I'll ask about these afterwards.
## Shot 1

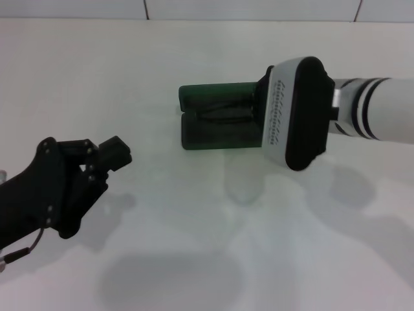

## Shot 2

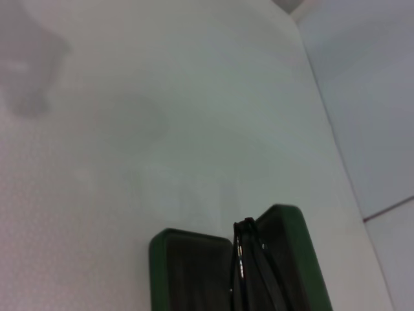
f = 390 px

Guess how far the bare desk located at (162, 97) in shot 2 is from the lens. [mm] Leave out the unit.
324

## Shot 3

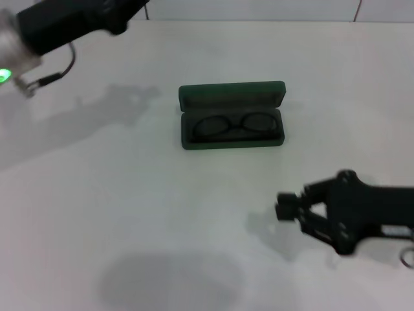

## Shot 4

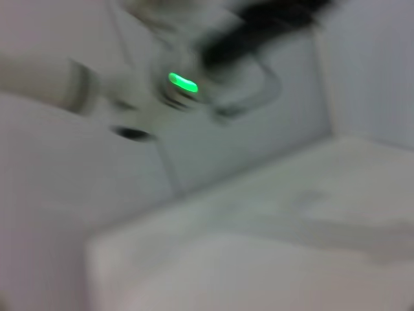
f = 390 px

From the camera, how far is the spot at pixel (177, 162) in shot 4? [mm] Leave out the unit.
781

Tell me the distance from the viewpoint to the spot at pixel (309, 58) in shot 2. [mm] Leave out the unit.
625

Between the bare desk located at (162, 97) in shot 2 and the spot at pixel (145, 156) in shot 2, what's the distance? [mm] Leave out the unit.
65

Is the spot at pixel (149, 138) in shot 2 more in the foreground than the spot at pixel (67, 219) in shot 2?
No

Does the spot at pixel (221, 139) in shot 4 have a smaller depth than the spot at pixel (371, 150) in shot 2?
No

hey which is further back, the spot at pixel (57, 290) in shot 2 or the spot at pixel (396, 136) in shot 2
spot at pixel (396, 136) in shot 2

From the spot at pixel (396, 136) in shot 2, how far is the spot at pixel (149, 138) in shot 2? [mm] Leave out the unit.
335

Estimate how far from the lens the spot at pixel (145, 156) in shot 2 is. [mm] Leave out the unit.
282

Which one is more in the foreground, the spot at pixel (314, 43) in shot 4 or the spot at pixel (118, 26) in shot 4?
spot at pixel (118, 26) in shot 4

